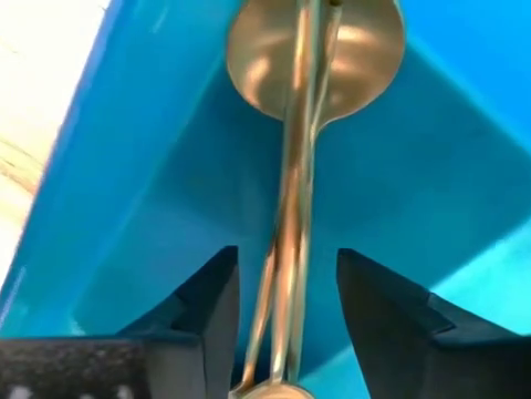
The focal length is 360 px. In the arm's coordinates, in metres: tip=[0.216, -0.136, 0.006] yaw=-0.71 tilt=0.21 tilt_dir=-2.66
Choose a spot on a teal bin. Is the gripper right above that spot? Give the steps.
Teal bin: at (464, 167)
Spot straight below the gripper: (298, 240)
Offset right in the picture ≈ 0.049 m
Offset up in the picture ≈ 0.025 m
Picture right, in the arm's axes = (cos(yaw), sin(yaw)) = (cos(-0.71), sin(-0.71)) = (0.758, -0.652)
Picture up, in the arm's axes = (-sin(yaw), cos(yaw)) = (0.652, 0.758)
Move = offset right * picture right + offset up * picture up = 0.049 * (0.758, -0.652) + 0.025 * (0.652, 0.758) = (0.053, -0.013) m
Target = tip + move = (0.216, -0.136) + (0.053, -0.013) = (0.269, -0.149) m
Length of the move = sqrt(0.053^2 + (-0.013)^2) = 0.055 m
Lined up (within 0.02 m)? 0.055 >= 0.02, so no
